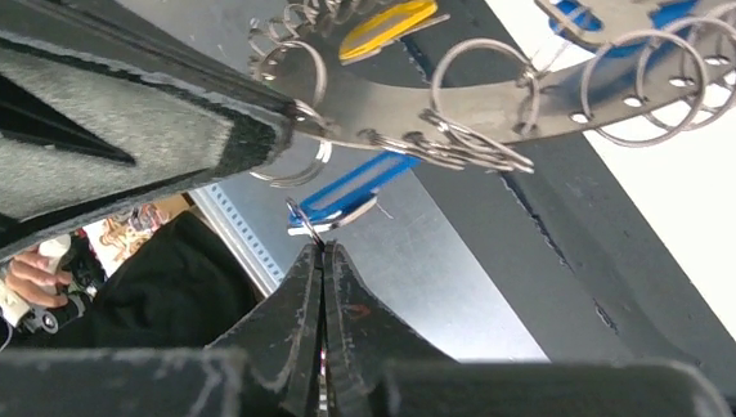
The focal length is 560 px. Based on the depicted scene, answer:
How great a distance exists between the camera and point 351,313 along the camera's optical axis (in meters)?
0.094

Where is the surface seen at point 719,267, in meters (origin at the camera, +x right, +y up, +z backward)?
(0.160, -0.026, -0.265)

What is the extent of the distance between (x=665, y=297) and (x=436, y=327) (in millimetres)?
215

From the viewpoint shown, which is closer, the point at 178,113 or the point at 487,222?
the point at 178,113

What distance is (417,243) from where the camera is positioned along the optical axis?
1.404ft

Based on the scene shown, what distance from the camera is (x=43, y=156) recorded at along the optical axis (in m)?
0.120

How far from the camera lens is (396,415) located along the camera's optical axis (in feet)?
0.106

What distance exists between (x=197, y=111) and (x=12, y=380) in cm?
9.1

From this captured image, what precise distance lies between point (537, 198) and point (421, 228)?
11.2 centimetres

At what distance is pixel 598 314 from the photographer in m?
0.334

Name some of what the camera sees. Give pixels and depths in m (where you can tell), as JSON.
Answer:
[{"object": "blue key", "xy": [349, 189]}, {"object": "yellow-headed key", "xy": [387, 26], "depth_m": 0.189}, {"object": "keyring", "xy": [503, 112]}]

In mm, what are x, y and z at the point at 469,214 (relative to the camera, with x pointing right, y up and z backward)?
(64, -3, -364)

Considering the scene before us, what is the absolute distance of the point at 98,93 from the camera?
0.113 meters

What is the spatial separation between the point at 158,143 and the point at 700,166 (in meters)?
0.224

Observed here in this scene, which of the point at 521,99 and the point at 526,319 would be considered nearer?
the point at 521,99

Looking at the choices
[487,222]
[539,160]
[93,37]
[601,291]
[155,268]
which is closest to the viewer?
[93,37]

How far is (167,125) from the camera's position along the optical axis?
11.7cm

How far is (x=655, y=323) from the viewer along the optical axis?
310 mm
